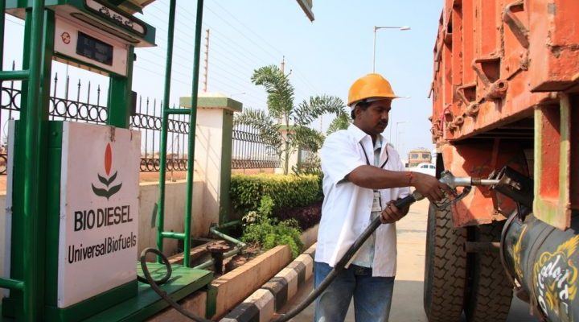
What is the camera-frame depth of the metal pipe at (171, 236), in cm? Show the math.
Opposite edges: (161, 234), (185, 236)
True size across the line of sight ≈ 18.8 cm
Apparent size = sqrt((185 - 161)^2 + (236 - 234)^2) = 24 px
Focal length ≈ 480 px
Distance from the camera = focal length * true size / apparent size = 480 * 18.8 / 24 = 376.0 cm
